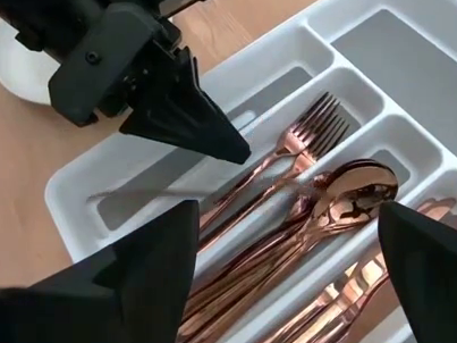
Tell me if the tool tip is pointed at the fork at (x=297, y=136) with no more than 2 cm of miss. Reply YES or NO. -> NO
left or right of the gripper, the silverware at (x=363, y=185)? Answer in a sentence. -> With respect to the fingers, the silverware at (x=363, y=185) is located on the right.
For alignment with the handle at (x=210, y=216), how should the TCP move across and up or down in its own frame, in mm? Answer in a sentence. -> Aligning the claw with the handle at (x=210, y=216) in the end effector's frame takes 48 mm left and 101 mm down.
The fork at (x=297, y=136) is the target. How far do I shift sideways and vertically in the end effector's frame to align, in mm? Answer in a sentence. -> The alignment correction needed for the fork at (x=297, y=136) in the gripper frame is 25 mm right and 46 mm down.
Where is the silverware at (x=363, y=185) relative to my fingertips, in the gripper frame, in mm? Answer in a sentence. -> In the gripper frame, the offset from the fingertips to the silverware at (x=363, y=185) is 67 mm right, 62 mm down and 143 mm forward.
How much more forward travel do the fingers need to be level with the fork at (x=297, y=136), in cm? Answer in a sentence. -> The fork at (x=297, y=136) lies ahead of the gripper tips, along the gripper axis, by 21 cm.
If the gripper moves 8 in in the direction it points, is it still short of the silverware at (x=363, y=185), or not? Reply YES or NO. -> NO
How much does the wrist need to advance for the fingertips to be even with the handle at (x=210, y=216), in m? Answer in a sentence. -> The remaining forward travel before the fingers are even with the handle at (x=210, y=216) is 0.17 m.
